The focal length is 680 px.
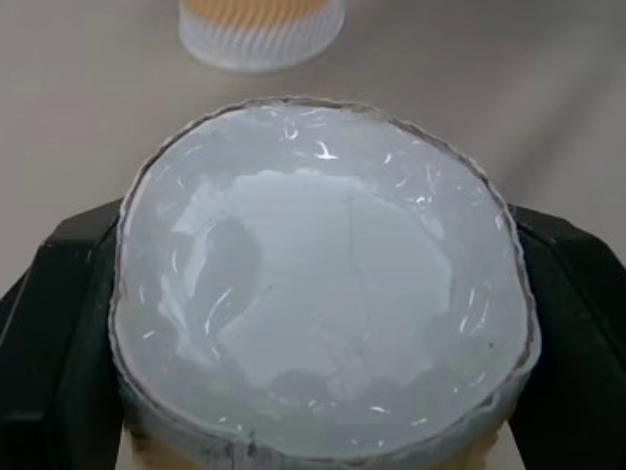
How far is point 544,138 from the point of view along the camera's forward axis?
0.233 metres

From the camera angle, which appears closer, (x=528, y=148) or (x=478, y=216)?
(x=478, y=216)

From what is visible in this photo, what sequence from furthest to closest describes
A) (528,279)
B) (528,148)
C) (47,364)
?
(528,148) > (528,279) > (47,364)

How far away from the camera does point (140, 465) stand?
84mm

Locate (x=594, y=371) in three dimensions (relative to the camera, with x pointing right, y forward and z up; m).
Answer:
(0.027, 0.070, -0.013)

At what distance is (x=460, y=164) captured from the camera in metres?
0.085

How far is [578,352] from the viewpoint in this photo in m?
0.073

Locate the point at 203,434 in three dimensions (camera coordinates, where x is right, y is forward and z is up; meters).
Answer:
(-0.010, 0.066, -0.019)

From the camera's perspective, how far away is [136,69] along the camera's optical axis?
0.871 feet

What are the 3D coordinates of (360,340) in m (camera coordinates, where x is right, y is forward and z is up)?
(0.005, 0.073, -0.011)

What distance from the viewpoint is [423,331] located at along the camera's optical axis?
7.4 centimetres

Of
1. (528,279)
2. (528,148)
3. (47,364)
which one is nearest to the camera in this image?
(47,364)

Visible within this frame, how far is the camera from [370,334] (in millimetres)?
73

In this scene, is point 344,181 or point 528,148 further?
point 528,148

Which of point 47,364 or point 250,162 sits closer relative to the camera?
point 47,364

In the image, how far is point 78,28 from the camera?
28.7cm

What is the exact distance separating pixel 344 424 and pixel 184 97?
0.205 m

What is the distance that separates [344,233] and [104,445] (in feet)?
0.115

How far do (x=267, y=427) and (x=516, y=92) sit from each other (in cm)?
20.9

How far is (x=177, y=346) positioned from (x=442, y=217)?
0.111ft

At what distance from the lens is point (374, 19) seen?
0.916 ft
